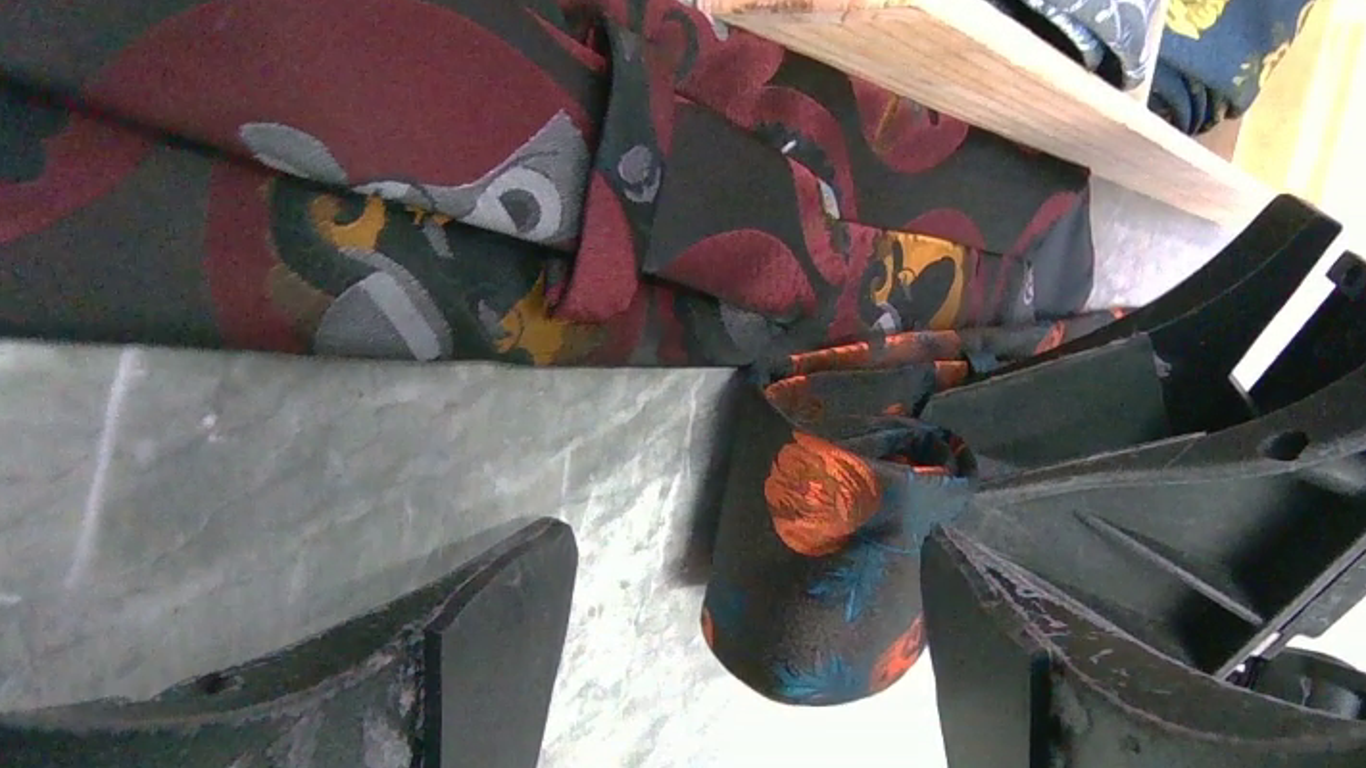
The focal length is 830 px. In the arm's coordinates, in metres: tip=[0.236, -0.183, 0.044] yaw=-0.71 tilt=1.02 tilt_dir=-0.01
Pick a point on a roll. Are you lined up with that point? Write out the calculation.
Roll: pixel (830, 569)
Spot straight below the gripper: (612, 489)
Error right in the image ≈ 0.020 m
Error up in the image ≈ -0.012 m
Image right, in the arm's axes = (cos(yaw), sin(yaw)) = (cos(-0.71), sin(-0.71)) = (0.758, -0.652)
Image up, in the arm's axes = (-sin(yaw), cos(yaw)) = (0.652, 0.758)
Move = error right · image right + error up · image up = 0.020 · (0.758, -0.652) + (-0.012) · (0.652, 0.758) = (0.007, -0.022) m
Goal = tip + move = (0.236, -0.183) + (0.007, -0.022) = (0.243, -0.205) m
Distance to move = √(0.007² + (-0.022)²) = 0.023 m
Lined up (within 0.02 m)? 0.023 ≥ 0.02, so no
